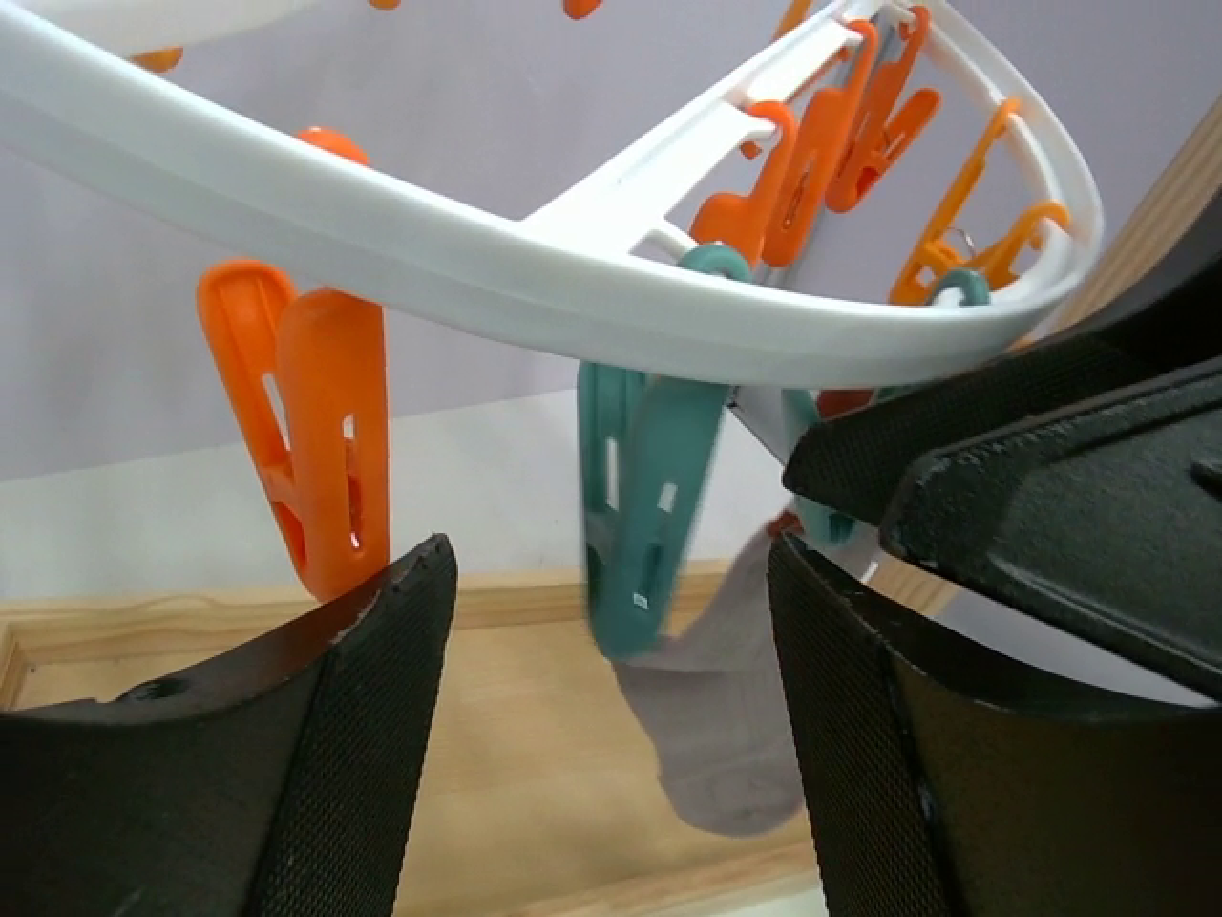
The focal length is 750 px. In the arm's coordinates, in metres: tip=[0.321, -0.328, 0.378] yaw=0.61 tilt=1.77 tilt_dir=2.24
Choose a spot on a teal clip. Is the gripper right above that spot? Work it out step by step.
Teal clip: at (646, 430)
Going straight down, the gripper lands at: (608, 552)
Offset right in the picture ~ -0.002 m
Offset up in the picture ~ -0.006 m, ignoring height (the point only appears above the landing spot because of the viewpoint)
Picture right, in the arm's axes = (cos(yaw), sin(yaw)) = (cos(0.61), sin(0.61)) = (0.820, 0.573)
Picture up, in the arm's axes = (-sin(yaw), cos(yaw)) = (-0.573, 0.820)
Move = offset right * picture right + offset up * picture up = -0.002 * (0.820, 0.573) + (-0.006) * (-0.573, 0.820) = (0.002, -0.006) m
New position = tip + move = (0.321, -0.328) + (0.002, -0.006) = (0.323, -0.334) m
Length of the move = sqrt(0.002**2 + (-0.006)**2) = 0.006 m
Lined up (within 0.02 m)? 0.006 < 0.02, so yes
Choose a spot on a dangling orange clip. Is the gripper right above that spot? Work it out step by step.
Dangling orange clip: at (749, 218)
Going straight down, the gripper lands at: (608, 552)
Offset right in the picture ~ 0.020 m
Offset up in the picture ~ 0.062 m
Picture right, in the arm's axes = (cos(yaw), sin(yaw)) = (cos(0.61), sin(0.61)) = (0.820, 0.573)
Picture up, in the arm's axes = (-sin(yaw), cos(yaw)) = (-0.573, 0.820)
Move = offset right * picture right + offset up * picture up = 0.020 * (0.820, 0.573) + 0.062 * (-0.573, 0.820) = (-0.019, 0.062) m
New position = tip + move = (0.321, -0.328) + (-0.019, 0.062) = (0.302, -0.266) m
Length of the move = sqrt((-0.019)**2 + 0.062**2) = 0.065 m
Lined up (within 0.02 m)? 0.065 >= 0.02, so no
